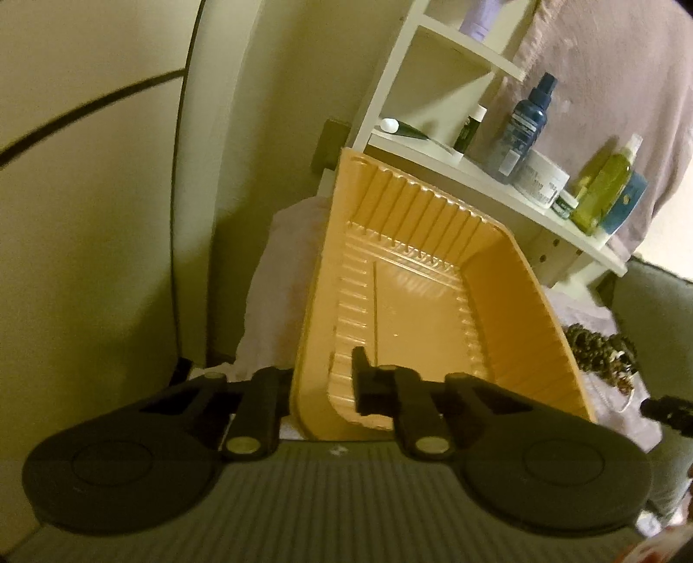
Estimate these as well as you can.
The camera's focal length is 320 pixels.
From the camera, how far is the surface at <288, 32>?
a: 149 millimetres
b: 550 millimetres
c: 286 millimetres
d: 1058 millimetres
c
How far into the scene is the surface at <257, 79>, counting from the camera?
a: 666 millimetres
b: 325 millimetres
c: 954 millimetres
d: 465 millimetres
b
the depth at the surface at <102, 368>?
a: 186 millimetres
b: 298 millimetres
b
